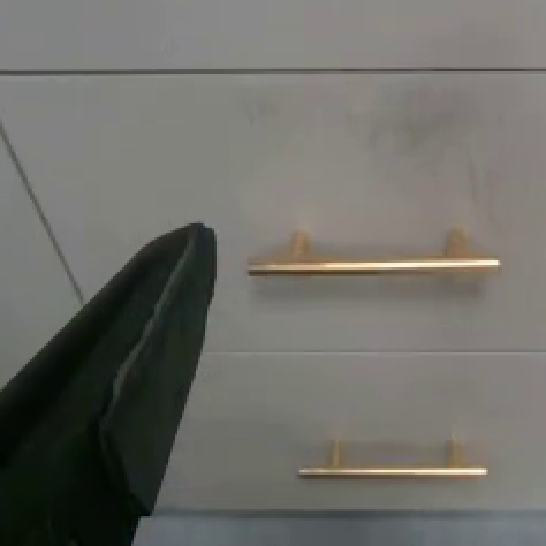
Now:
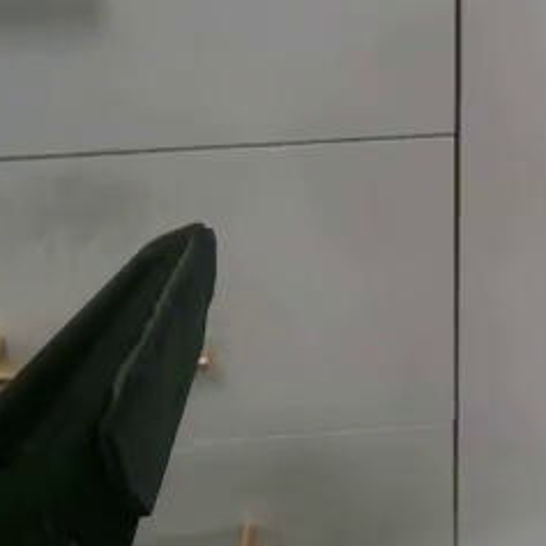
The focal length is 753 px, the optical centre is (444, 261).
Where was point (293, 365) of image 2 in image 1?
[542, 286]
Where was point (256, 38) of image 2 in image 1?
out of view
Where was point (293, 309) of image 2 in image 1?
out of view
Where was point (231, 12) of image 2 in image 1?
out of view
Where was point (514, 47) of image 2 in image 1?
out of view
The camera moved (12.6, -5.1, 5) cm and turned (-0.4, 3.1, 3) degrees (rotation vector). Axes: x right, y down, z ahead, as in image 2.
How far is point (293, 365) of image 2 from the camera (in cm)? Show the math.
In image 1: (542, 286)
Lens distortion: small
Without the rotation = (542, 286) rotated by (0.4, -3.1, -3) degrees = (502, 277)
Parallax in x = 502 - 293 = 209 px
Pixels from centre = 502 - 444 = 58 px
Depth = (focal length · move right - pixels from centre · move ahead) / parallax = (753 · 12.6 - 58 · 5) / 209 = (9487.8 - 290) / 209 = 9197.8 / 209 = 44.0 cm
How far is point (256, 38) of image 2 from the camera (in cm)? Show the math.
In image 1: out of view, so can't triangulate
Estimated depth ≈ 29.6 cm
